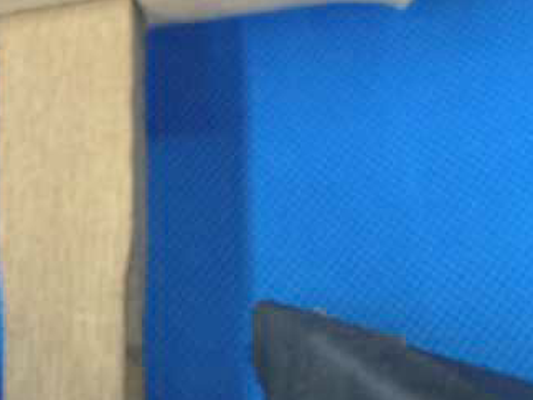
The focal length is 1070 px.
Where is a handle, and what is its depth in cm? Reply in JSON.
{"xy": [71, 194], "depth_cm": 15.1}
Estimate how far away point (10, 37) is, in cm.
15.6
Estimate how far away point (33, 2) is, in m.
0.155
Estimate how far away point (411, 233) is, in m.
0.142
